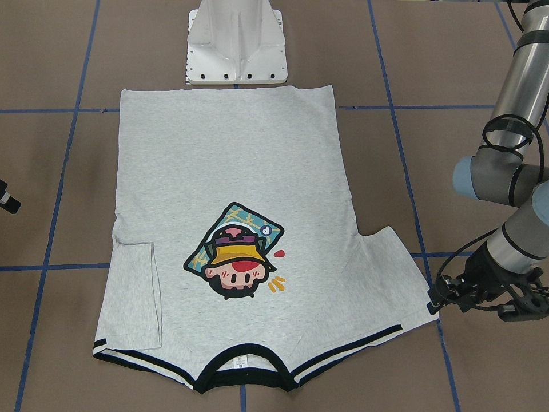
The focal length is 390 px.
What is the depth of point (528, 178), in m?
0.64
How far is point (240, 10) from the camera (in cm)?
90.9
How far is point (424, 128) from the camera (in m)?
1.01
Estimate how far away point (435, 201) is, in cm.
91.8
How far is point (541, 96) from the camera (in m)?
0.68
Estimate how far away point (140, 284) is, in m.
0.80
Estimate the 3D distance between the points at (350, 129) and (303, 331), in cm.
50.9
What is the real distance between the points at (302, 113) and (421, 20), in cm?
51.6
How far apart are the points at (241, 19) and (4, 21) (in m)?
0.69
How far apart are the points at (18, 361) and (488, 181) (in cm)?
90.9
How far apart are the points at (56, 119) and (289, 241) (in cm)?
64.3
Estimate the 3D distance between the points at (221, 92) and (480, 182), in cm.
63.8
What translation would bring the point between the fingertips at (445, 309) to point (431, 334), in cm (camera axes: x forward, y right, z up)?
2.6, -1.6, -5.7
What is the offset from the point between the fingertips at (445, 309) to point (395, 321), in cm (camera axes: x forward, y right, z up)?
2.7, -8.8, -3.2
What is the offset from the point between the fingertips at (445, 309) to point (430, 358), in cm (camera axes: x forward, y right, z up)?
0.6, -2.7, -9.7
